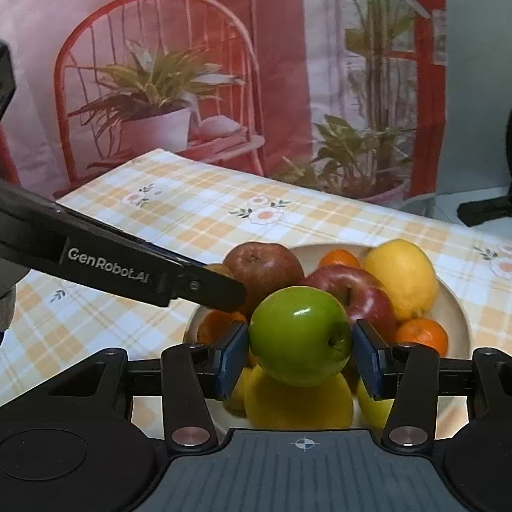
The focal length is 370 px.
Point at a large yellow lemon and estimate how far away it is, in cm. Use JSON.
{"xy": [401, 265], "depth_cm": 24.6}
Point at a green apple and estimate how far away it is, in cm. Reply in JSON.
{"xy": [299, 329], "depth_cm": 12.9}
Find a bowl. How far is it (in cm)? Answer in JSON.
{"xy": [447, 311], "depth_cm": 24.8}
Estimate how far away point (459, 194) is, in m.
1.399
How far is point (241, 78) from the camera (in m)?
0.686
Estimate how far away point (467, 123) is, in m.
1.248
